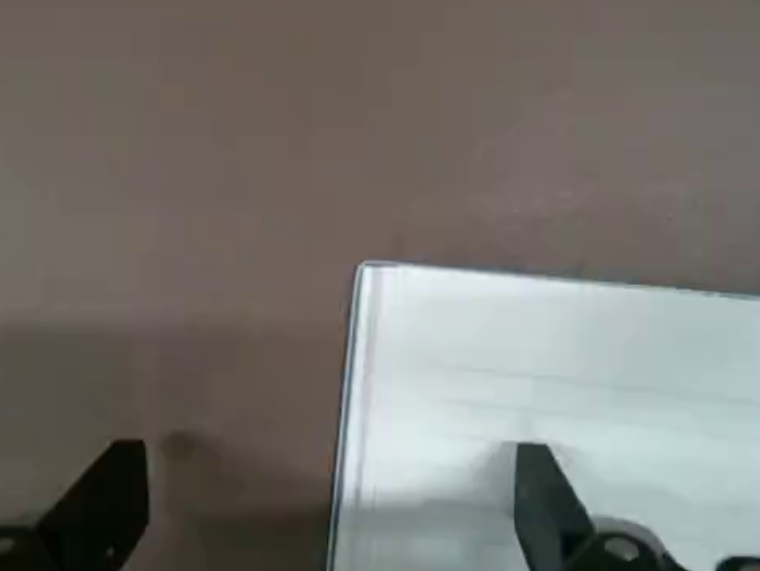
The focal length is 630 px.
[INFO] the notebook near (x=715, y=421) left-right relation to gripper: right
